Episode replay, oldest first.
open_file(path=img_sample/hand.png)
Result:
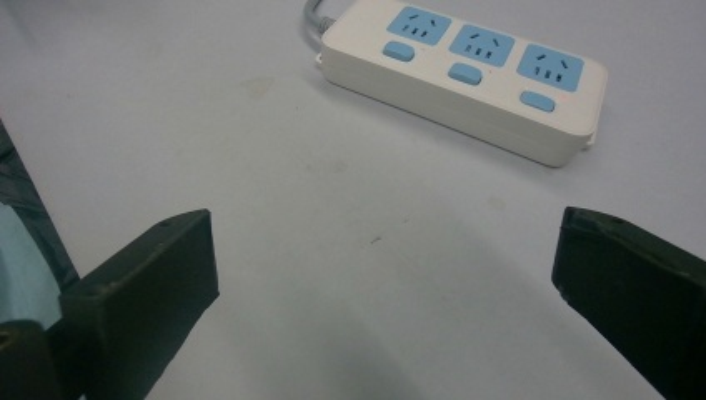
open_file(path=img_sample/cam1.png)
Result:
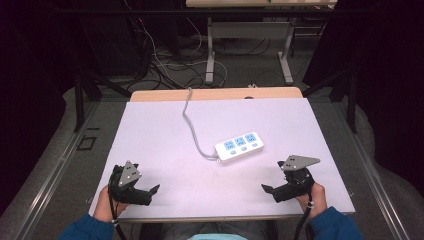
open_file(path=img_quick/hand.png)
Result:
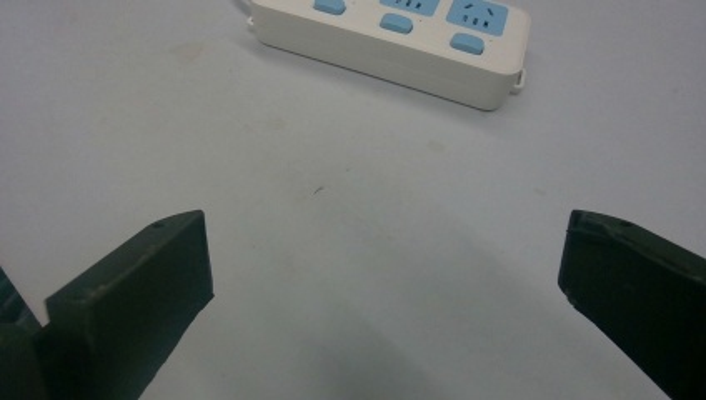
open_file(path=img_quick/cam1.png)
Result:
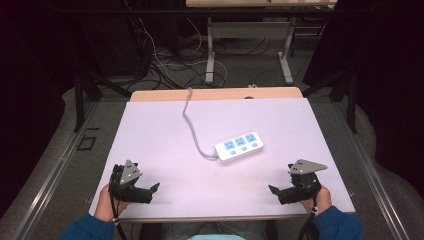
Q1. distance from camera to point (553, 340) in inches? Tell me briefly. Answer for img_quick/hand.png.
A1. Looks like 5.8 inches.

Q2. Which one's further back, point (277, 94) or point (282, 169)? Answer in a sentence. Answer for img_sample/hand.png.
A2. I'd go with point (277, 94).

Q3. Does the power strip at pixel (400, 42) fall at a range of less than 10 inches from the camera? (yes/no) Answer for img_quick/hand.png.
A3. yes

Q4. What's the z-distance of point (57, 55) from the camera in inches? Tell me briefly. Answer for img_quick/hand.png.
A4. 8.7 inches.

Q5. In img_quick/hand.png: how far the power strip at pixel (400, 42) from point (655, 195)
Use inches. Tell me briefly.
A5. Somewhere around 6.3 inches.

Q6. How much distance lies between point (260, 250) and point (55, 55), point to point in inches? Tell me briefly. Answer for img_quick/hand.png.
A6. Roughly 7.5 inches in a straight line.

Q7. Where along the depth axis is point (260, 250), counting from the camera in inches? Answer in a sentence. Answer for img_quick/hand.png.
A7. Its depth is about 6.4 inches.

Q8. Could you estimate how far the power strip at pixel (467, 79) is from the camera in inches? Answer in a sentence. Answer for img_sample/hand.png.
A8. It's 8.0 inches away.

